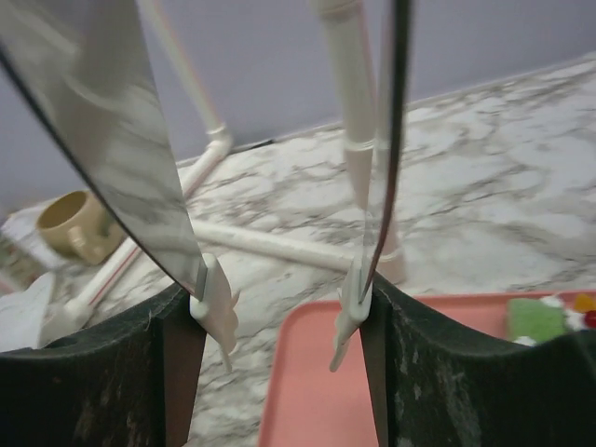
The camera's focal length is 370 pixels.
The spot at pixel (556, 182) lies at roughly 0.392 metres from the camera.
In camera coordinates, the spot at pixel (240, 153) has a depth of 0.646 metres.
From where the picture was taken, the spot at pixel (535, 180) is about 0.401 metres away.
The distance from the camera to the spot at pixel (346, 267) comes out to 0.380 metres.
